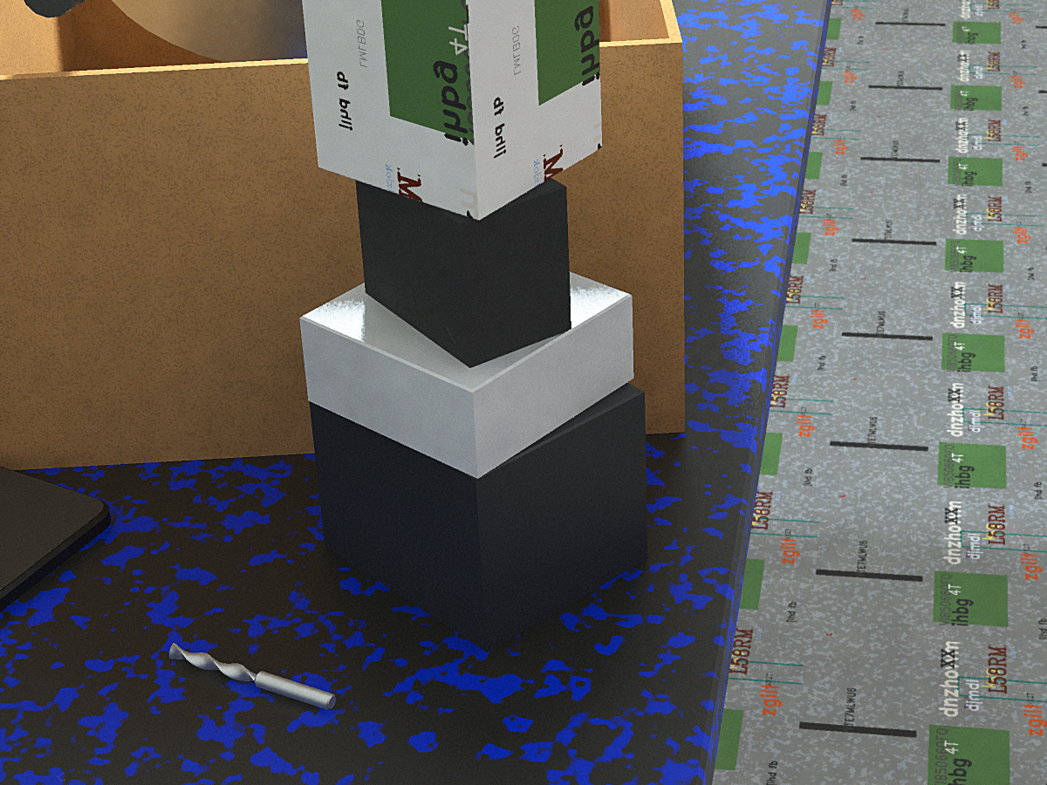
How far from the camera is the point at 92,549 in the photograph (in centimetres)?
87.6

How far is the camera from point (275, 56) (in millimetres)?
1040

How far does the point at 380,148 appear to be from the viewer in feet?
2.455

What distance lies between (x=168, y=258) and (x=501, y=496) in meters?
0.183

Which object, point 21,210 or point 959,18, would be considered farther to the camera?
point 959,18

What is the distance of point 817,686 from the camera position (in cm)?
209.5

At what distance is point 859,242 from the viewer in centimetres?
283.5

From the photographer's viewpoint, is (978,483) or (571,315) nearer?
(571,315)

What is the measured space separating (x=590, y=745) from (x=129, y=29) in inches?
24.64

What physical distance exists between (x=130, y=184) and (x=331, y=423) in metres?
0.124

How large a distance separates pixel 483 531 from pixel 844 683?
4.480ft

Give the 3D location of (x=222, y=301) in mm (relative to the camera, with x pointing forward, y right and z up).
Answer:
(891, -117, 36)

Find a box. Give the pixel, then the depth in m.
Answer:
(454, 397), 0.760 m

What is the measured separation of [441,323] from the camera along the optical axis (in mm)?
770

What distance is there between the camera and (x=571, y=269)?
35.03 inches

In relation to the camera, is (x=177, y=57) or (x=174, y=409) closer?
(x=174, y=409)

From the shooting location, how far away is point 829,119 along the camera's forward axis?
3.146 metres

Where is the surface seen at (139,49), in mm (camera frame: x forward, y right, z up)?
(1256, -211, 189)
